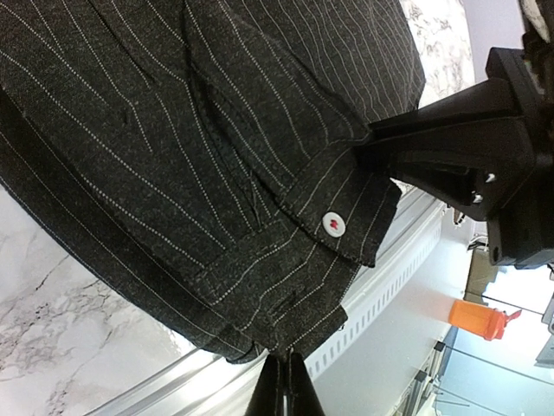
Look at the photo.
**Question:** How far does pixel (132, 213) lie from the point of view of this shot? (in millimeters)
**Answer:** 108 mm.

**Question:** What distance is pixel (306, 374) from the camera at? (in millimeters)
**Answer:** 76 mm.

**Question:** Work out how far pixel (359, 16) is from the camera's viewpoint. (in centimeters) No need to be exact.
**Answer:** 19 cm.

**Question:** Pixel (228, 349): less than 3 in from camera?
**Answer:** No.

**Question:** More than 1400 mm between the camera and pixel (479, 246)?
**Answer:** No.

